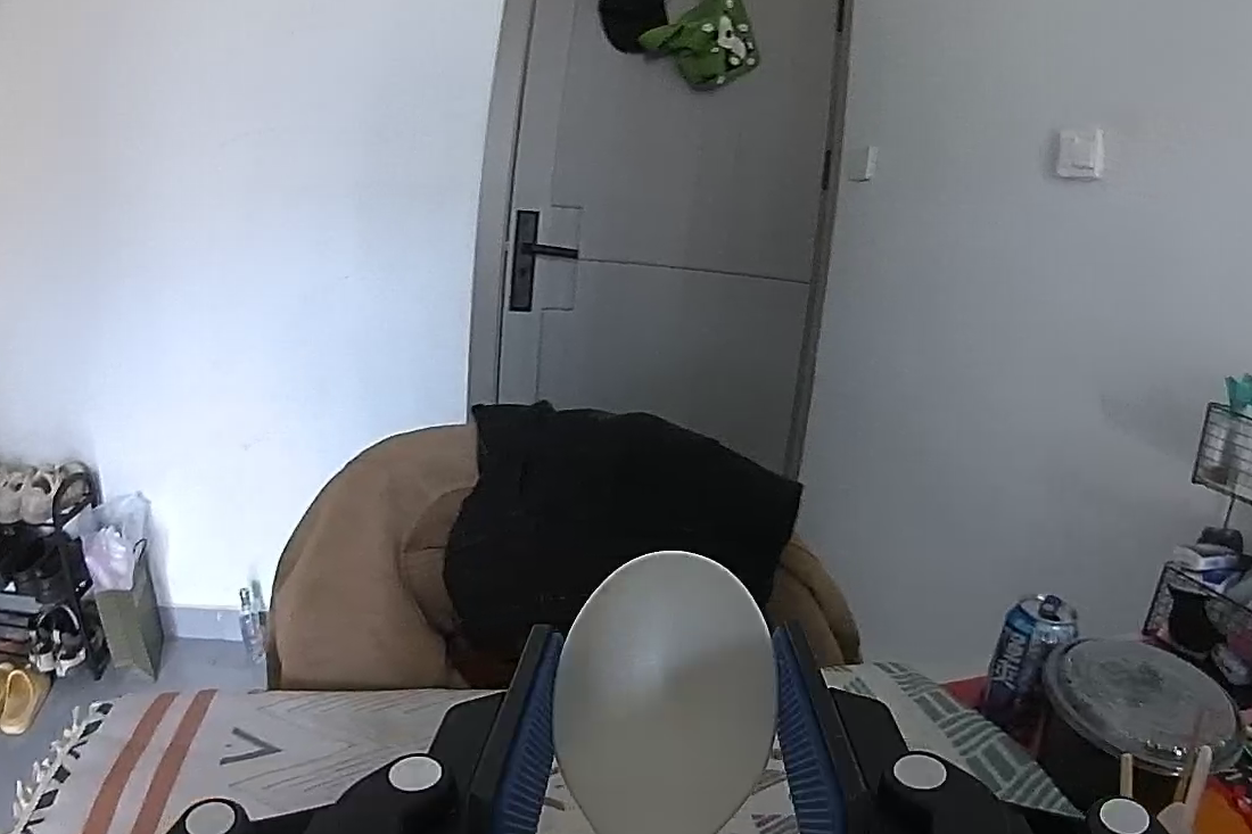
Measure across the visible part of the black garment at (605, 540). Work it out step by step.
True size ≈ 27.5 cm
Edges: (455, 524), (778, 560)
Size in the image = √((778 - 455)² + (560 - 524)²) = 325 px
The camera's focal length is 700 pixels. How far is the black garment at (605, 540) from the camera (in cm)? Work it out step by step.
Distance from the camera = focal length × true size / size in the image = 700 × 27.5 / 325 = 59.2 cm
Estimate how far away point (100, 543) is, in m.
1.268
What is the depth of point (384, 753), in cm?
41.1
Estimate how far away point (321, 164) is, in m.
1.341
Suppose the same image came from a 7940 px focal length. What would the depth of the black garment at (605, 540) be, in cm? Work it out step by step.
Distance from the camera = focal length × true size / size in the image = 7940 × 27.5 / 325 = 671.8 cm
